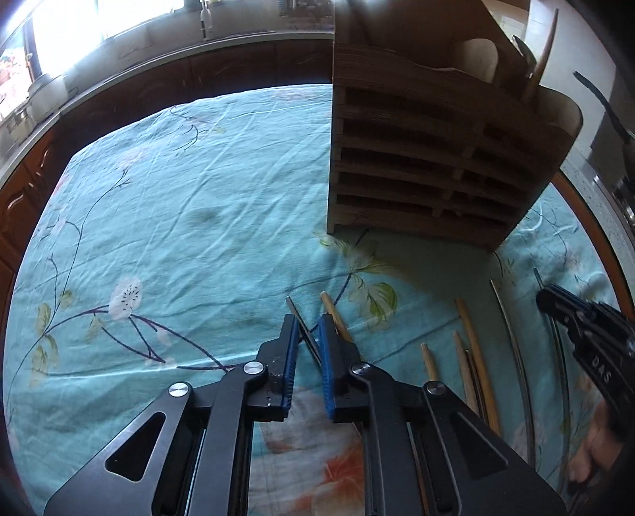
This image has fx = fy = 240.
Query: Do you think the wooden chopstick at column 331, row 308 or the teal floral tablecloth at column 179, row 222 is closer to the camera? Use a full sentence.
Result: Of the wooden chopstick at column 331, row 308 and the teal floral tablecloth at column 179, row 222, nearest the camera position is the wooden chopstick.
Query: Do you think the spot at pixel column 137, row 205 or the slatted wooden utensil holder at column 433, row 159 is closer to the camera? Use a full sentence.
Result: Of the spot at pixel column 137, row 205 and the slatted wooden utensil holder at column 433, row 159, nearest the camera position is the slatted wooden utensil holder at column 433, row 159.
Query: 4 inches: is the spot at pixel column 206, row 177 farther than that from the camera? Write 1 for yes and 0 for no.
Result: 1
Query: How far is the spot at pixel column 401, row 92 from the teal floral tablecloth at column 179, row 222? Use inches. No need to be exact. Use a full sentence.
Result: The teal floral tablecloth at column 179, row 222 lies at a distance from the spot at pixel column 401, row 92 of about 6 inches.
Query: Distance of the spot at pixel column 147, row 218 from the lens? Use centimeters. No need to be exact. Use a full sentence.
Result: Along the camera's viewing axis, the spot at pixel column 147, row 218 is 17 centimeters out.
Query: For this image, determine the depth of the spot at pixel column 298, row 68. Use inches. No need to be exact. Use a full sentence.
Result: From the lens, the spot at pixel column 298, row 68 is about 31 inches away.
